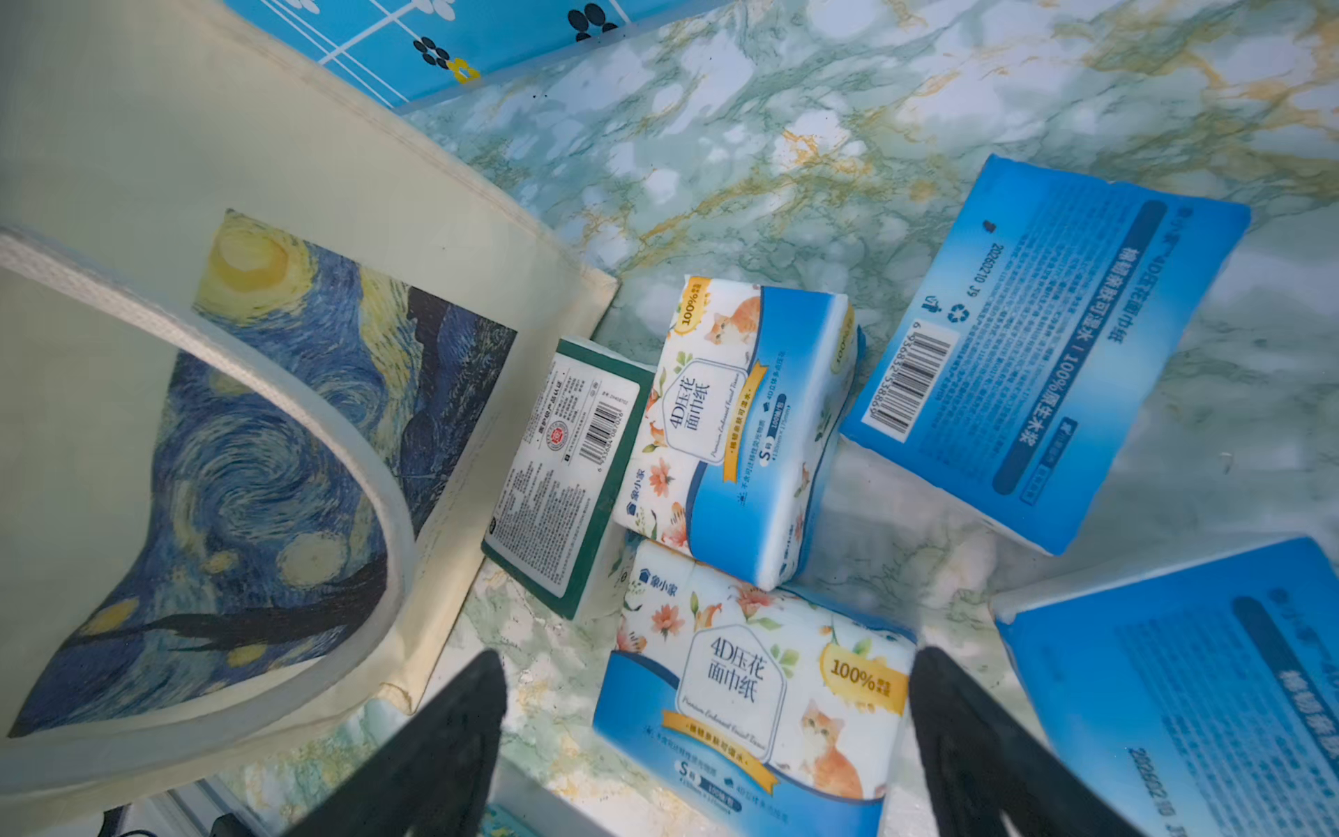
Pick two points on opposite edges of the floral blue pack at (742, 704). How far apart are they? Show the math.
True span ≈ 12.6 cm
Edge pixels: (609, 657), (893, 758)
Span in pixels = √((893 − 609)² + (758 − 657)²) = 301 px
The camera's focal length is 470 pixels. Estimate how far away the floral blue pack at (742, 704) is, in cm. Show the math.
Depth = focal length × true span ÷ span in pixels = 470 × 12.6 ÷ 301 = 19.7 cm
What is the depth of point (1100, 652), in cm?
15.4
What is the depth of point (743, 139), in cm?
34.1
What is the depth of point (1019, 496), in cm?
17.2
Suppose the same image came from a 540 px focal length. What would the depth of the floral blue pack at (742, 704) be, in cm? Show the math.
Depth = focal length × true span ÷ span in pixels = 540 × 12.6 ÷ 301 = 22.6 cm
